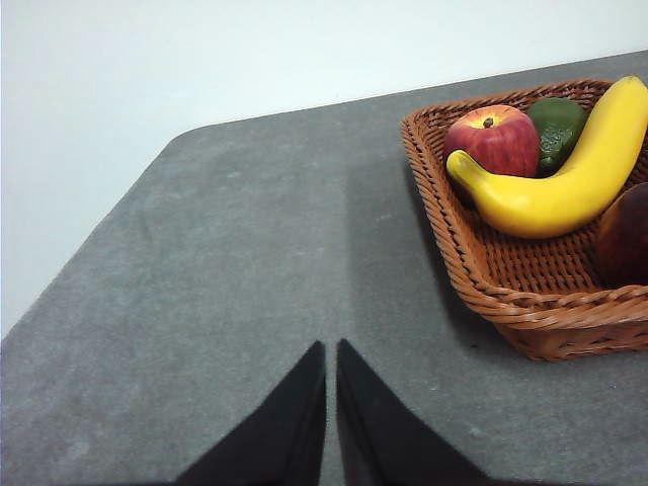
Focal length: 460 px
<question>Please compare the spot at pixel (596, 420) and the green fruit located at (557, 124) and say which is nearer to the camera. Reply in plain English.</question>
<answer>the spot at pixel (596, 420)</answer>
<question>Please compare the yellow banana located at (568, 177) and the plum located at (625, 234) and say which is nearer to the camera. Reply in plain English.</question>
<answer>the plum</answer>
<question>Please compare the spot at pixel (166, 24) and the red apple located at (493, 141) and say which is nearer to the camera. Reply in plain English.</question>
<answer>the red apple located at (493, 141)</answer>
